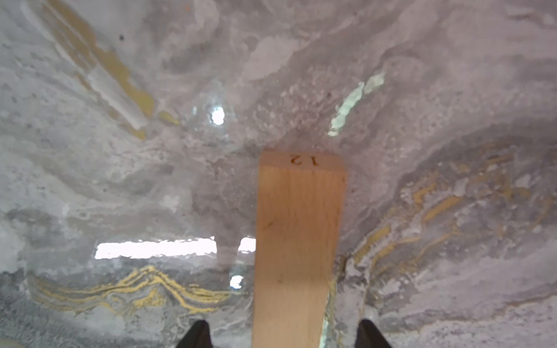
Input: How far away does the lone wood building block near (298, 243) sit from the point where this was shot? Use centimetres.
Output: 8.4
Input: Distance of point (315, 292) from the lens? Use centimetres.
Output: 9.0
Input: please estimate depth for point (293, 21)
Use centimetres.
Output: 7.6
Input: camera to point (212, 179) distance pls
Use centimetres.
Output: 9.2
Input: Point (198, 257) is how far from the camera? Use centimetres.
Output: 10.3
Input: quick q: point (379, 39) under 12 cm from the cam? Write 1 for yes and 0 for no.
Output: 1
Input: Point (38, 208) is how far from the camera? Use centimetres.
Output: 9.6
